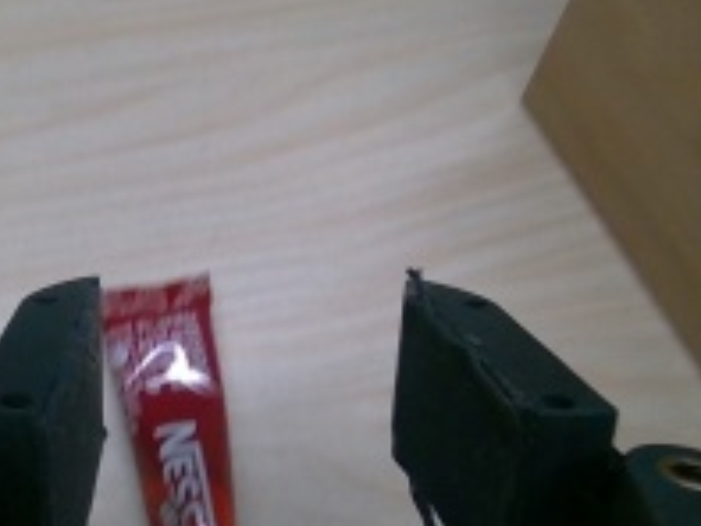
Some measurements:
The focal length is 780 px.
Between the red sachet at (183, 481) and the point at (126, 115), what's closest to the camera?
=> The red sachet at (183, 481), by the look of it.
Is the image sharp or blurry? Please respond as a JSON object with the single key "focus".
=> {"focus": "blurry"}
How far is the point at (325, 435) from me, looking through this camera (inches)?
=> I'd say 6.7 inches.
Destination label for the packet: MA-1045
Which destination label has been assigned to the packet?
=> MA-1045
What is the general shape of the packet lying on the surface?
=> Long, narrow and flat
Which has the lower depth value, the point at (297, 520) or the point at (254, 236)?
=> The nearer one is the point at (297, 520).
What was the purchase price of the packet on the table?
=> The photo cannot show this.
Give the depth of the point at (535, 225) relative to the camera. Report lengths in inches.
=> I'd say 8.6 inches.
